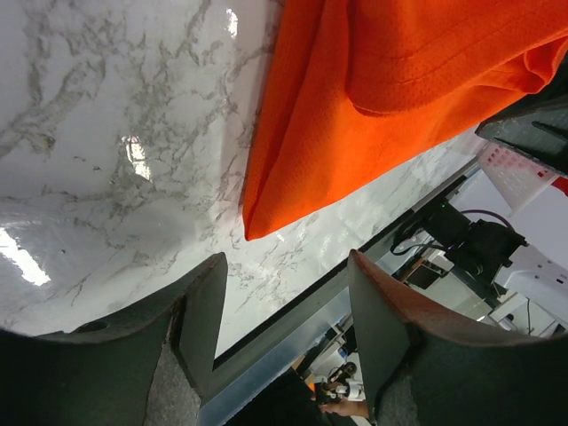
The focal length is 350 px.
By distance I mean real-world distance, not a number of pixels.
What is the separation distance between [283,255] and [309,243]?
0.033 m

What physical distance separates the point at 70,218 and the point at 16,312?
0.040m

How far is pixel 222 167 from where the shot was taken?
13.1cm

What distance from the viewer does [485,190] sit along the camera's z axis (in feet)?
2.744

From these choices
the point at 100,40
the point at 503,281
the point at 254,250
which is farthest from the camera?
the point at 503,281

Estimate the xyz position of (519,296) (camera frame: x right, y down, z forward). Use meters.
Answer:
(0.655, 0.234, 0.978)

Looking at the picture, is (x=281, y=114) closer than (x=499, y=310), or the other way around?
(x=281, y=114)

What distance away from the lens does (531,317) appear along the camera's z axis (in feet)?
3.206

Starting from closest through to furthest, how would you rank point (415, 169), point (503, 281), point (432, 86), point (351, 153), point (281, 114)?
point (432, 86) < point (281, 114) < point (351, 153) < point (415, 169) < point (503, 281)

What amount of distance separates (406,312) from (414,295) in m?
0.014

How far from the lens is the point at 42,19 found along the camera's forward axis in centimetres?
6.3

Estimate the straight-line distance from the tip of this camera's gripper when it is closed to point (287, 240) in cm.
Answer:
8.8

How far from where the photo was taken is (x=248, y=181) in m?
0.141

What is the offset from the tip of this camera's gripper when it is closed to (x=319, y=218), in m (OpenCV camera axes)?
(0.024, -0.015, 0.104)

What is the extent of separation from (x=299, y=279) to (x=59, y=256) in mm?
252

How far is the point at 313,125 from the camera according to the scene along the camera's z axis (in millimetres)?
116

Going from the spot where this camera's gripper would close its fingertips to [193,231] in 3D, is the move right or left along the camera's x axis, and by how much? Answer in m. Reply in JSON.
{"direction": "left", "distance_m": 0.039}

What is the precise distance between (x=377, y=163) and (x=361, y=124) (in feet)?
0.161

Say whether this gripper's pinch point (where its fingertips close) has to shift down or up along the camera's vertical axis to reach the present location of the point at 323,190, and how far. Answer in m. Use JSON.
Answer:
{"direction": "up", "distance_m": 0.029}

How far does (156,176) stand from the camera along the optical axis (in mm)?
111

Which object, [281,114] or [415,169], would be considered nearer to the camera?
[281,114]

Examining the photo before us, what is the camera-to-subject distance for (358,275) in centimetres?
12.0

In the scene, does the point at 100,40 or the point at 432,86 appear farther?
the point at 432,86

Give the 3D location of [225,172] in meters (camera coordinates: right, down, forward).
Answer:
(-0.024, -0.016, 0.135)

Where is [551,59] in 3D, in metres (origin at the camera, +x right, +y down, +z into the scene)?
(0.140, -0.083, 0.184)

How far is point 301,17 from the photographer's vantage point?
0.097 meters

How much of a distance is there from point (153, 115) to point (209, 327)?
6.9 centimetres
